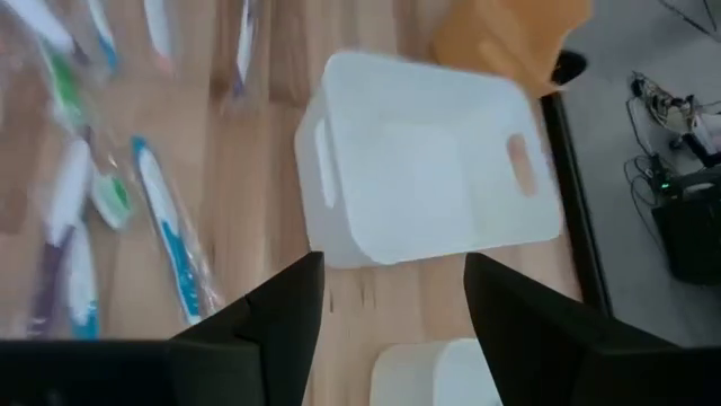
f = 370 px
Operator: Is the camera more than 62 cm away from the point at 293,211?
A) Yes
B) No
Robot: B) No
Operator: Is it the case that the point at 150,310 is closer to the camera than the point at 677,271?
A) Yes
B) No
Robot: A) Yes
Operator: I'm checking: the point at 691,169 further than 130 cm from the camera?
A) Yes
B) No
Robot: A) Yes
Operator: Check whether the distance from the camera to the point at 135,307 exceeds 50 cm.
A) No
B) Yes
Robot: A) No
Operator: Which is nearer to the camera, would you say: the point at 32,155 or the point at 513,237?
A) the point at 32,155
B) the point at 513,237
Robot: A) the point at 32,155
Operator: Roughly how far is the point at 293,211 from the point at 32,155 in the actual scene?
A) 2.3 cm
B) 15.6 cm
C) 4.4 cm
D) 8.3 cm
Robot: B) 15.6 cm
